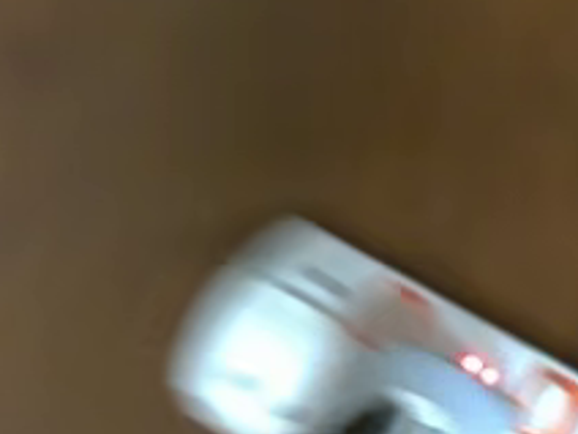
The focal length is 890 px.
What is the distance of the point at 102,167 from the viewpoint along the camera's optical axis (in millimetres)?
359

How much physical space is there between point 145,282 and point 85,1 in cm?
11.5

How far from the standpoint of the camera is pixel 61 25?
37.9 centimetres

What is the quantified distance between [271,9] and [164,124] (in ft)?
0.190

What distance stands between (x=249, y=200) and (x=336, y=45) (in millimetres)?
64

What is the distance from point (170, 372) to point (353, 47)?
0.133m

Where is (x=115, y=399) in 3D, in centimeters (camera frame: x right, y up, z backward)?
(-6.1, -6.7, -33.8)

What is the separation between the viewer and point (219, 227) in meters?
0.333

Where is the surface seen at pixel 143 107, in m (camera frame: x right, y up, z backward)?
(-0.052, 0.040, -0.357)

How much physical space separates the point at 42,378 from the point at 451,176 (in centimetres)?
17.2

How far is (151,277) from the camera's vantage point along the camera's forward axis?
1.120ft

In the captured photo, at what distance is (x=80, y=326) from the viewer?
35.0 centimetres

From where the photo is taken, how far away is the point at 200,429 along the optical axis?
321mm

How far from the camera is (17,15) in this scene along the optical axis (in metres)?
0.389

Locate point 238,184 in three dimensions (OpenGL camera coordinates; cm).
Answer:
(-1.6, 1.1, -33.3)

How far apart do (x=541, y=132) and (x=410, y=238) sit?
57 millimetres

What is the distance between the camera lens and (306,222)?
319 millimetres

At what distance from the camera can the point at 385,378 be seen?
0.240 m

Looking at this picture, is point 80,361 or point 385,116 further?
point 80,361
